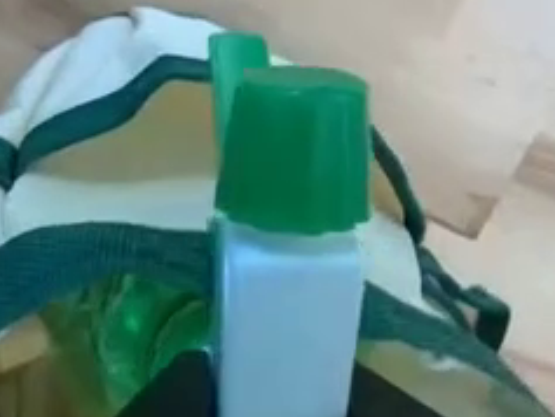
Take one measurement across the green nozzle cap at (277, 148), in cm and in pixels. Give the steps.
Physical size ≈ 1.6 cm
Opposite edges: (220, 145), (372, 155)
Apparent size = √((372 - 220)² + (155 - 145)²) = 152 px
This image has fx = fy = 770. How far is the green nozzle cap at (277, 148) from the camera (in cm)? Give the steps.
Distance from the camera = focal length · physical size / apparent size = 770 · 1.6 / 152 = 8.1 cm
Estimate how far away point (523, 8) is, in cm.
24.6
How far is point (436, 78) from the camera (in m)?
0.254
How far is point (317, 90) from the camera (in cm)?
7.5
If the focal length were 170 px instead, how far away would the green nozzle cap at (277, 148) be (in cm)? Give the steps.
Distance from the camera = focal length · physical size / apparent size = 170 · 1.6 / 152 = 1.8 cm
